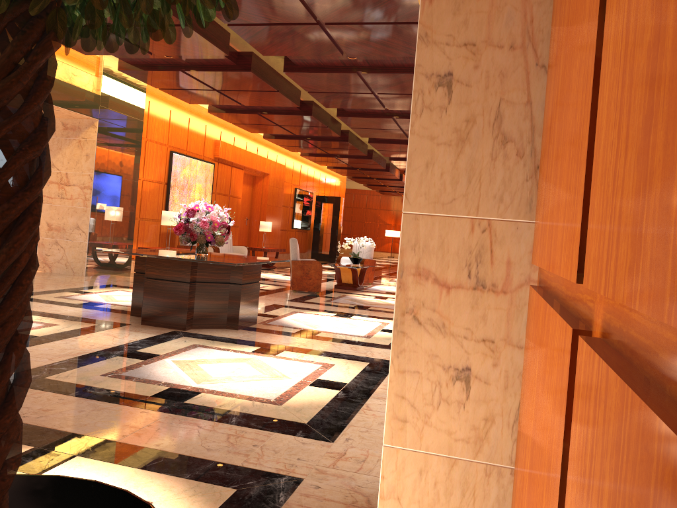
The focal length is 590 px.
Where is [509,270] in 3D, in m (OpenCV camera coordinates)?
(0.42, 0.10, 1.43)

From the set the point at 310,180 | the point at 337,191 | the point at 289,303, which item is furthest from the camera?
the point at 337,191

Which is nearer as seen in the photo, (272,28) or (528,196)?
(528,196)

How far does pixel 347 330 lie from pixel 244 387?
9.42 feet

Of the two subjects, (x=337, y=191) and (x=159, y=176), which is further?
(x=337, y=191)

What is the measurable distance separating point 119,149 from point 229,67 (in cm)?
361

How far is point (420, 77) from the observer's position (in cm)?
150

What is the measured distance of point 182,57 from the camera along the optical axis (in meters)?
8.17

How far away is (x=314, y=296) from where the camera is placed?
10076 mm

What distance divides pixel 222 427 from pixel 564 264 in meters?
2.85

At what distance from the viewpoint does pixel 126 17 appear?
599 mm

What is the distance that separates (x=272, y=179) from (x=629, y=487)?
17915mm

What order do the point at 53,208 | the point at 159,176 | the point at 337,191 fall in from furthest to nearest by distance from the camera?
the point at 337,191 → the point at 159,176 → the point at 53,208

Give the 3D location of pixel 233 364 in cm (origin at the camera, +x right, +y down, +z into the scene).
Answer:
(-85, 108, 471)

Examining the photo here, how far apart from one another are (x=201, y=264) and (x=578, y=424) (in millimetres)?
5819

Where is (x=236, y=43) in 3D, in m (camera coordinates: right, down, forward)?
(-1.72, -3.15, 9.87)

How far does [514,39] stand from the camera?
144cm

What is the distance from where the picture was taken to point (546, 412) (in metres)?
0.82

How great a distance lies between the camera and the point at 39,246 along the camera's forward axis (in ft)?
34.3

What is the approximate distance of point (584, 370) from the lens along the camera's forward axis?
21.7 inches

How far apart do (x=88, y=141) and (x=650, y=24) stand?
10.9 meters

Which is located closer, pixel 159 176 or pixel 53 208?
pixel 53 208

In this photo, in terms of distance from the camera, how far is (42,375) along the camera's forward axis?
3.96 meters
